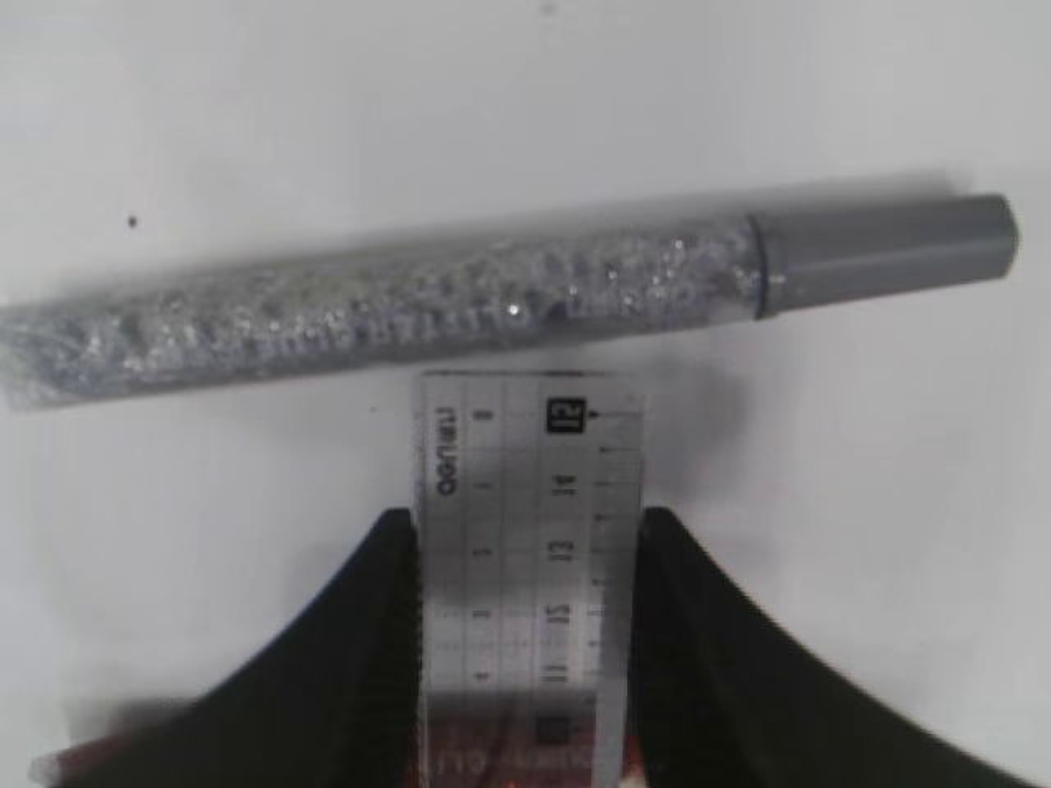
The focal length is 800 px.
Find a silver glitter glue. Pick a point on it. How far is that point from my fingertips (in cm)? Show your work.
Where the fingertips would meet: pixel (521, 532), depth ≈ 12.1 cm
Silver glitter glue: pixel (413, 311), depth ≈ 9.8 cm
Ahead = object depth − fingertip depth = 9.8 − 12.1 = -2.3 cm
Right of the fingertips ≈ -1.3 cm
Down from the fingertips ≈ -3.2 cm
Straight-line distance = √(ahead² + right² + down²) = √((-2.3)² + (-1.3)² + (-3.2)²) = 4.1 cm
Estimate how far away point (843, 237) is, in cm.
10.0
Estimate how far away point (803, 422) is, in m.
0.120
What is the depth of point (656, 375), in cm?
11.6
